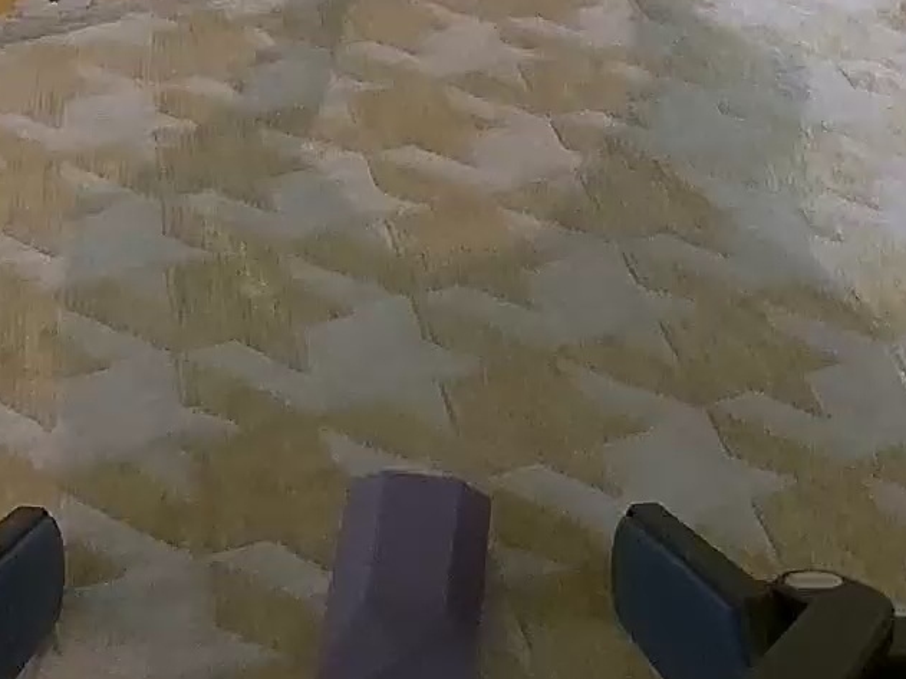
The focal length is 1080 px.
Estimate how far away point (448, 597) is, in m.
0.140
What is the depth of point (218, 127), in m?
0.239
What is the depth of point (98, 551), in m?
0.161
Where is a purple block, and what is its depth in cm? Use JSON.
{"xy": [409, 551], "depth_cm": 14.5}
